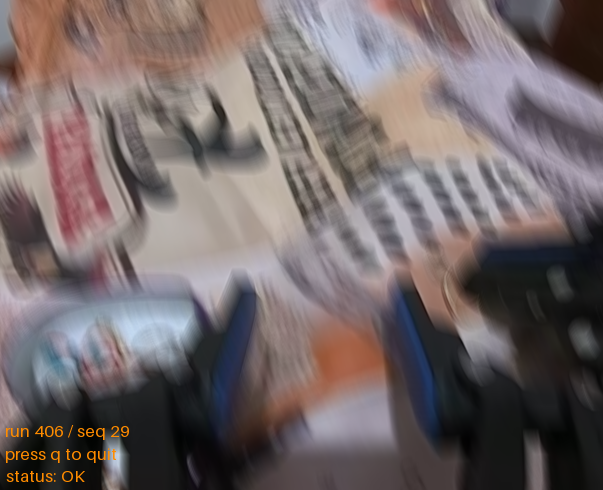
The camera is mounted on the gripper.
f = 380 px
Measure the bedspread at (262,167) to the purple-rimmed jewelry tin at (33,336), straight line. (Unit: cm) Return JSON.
{"estimate_cm": 16.8}
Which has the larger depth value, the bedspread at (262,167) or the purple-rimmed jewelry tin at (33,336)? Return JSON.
{"estimate": "bedspread"}
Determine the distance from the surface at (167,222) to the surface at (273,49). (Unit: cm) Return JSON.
{"estimate_cm": 20.0}
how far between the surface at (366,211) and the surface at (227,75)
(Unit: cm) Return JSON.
{"estimate_cm": 18.8}
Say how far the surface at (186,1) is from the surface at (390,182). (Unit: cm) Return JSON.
{"estimate_cm": 50.5}
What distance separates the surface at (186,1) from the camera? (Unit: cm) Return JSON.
{"estimate_cm": 48.5}
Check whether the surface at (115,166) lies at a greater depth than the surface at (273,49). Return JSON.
{"estimate": false}
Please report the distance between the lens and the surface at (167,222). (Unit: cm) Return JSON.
{"estimate_cm": 21.8}
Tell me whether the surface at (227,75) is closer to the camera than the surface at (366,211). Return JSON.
{"estimate": false}
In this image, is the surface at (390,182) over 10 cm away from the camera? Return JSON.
{"estimate": true}
